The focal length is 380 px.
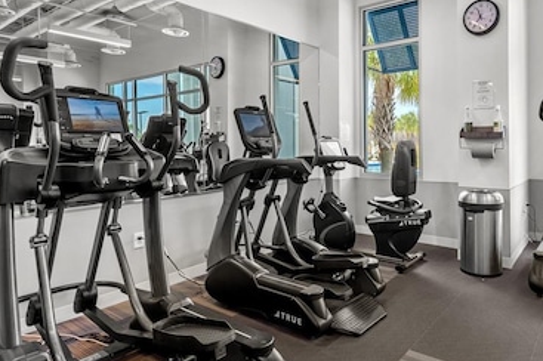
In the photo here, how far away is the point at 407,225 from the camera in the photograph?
13.3ft

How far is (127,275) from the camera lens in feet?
8.58

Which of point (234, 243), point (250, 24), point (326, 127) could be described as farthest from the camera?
point (326, 127)

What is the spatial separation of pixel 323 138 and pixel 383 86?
61.4 inches

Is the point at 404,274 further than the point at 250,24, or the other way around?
the point at 250,24

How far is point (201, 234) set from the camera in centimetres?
435

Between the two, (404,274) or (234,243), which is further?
(404,274)

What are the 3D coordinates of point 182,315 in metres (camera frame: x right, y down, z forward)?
(-0.47, 0.75, 2.36)

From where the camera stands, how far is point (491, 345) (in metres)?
2.49

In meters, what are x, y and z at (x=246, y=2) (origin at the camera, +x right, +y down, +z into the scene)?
(-0.28, -2.21, 4.62)

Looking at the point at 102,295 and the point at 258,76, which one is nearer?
the point at 102,295

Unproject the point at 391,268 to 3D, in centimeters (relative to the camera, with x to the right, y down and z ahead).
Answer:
(135, 97, 412)

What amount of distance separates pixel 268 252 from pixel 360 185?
2230 mm

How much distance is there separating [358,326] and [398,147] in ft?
6.56

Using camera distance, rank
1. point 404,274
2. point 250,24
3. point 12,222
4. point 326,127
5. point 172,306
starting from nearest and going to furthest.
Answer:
point 12,222, point 172,306, point 404,274, point 250,24, point 326,127

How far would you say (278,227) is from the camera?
3.81 m

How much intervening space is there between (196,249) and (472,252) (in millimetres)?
2920

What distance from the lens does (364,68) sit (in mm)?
5653

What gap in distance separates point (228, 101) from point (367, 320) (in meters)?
2.83

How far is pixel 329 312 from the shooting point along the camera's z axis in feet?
9.49

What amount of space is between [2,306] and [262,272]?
155 cm

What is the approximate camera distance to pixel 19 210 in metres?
3.23

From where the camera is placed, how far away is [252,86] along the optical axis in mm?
4811
